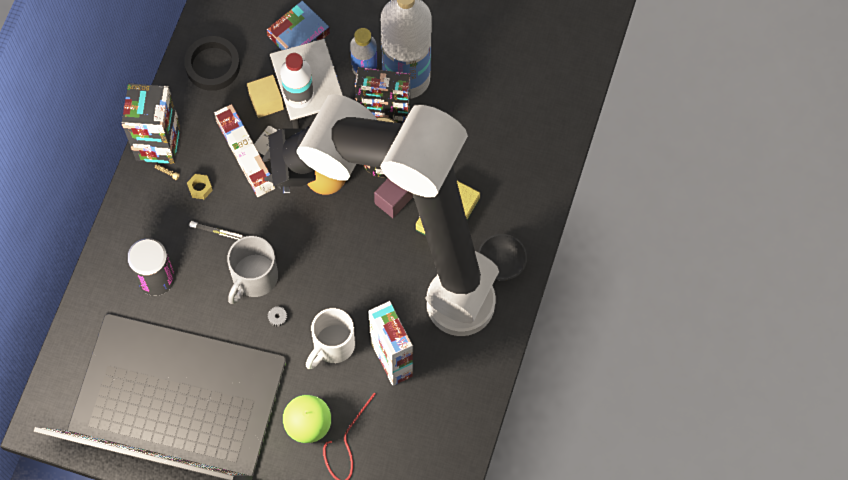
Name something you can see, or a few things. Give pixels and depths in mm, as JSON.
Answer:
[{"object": "bottle", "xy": [296, 81], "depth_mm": 3001}, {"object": "laptop", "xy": [175, 398], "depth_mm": 2981}]

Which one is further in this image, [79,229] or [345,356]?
[79,229]

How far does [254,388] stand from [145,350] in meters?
0.204

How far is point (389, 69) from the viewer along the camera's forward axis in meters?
3.108

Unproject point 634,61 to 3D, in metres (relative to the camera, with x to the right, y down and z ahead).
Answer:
(0.499, -0.423, 4.100)

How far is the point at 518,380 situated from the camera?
12.549 ft

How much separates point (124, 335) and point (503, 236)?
689 mm

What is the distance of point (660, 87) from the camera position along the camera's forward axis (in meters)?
4.077

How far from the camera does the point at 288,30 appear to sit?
3212 millimetres

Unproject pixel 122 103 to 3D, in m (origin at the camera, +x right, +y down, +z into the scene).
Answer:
(-0.648, -0.293, 3.720)

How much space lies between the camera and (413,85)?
3146 millimetres

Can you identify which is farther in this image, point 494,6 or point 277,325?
point 494,6

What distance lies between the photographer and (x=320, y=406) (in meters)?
2.922

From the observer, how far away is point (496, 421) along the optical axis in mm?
2983

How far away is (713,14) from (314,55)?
4.478ft

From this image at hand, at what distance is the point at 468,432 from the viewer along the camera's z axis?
9.763 feet

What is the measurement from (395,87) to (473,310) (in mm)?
419

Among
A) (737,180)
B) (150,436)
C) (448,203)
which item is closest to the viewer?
(448,203)
